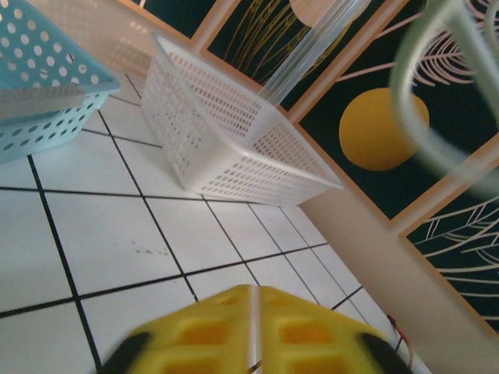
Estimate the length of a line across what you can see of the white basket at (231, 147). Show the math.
Physical size ≈ 32.6 cm
Opposite edges: (143, 93), (308, 198)
Apparent size = √((308 − 143)² + (198 − 93)²) = 196 px
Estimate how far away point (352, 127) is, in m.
0.680
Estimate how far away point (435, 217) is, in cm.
57.8
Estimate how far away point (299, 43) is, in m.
0.722
